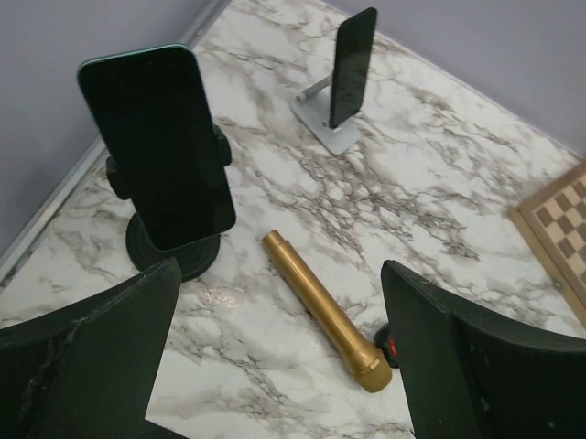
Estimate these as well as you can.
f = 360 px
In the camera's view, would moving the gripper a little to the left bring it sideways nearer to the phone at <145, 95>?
Yes.

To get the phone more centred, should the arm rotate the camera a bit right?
No.

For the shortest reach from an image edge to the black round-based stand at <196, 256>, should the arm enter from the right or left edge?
Left.

